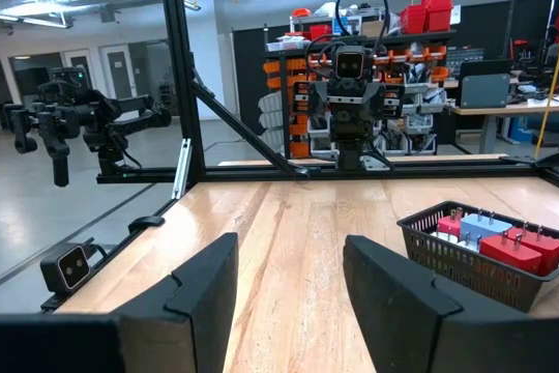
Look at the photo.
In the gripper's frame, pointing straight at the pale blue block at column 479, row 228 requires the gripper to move down.
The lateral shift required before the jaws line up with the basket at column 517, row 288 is 24 centimeters right.
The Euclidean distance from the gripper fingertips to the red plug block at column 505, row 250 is 34 centimeters.
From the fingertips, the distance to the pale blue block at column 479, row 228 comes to 37 centimeters.
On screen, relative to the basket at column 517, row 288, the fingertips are higher.
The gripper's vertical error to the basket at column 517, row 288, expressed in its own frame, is 15 centimeters down.
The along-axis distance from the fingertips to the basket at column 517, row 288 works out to 17 centimeters.
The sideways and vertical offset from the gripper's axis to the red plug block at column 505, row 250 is 24 centimeters right and 12 centimeters down.
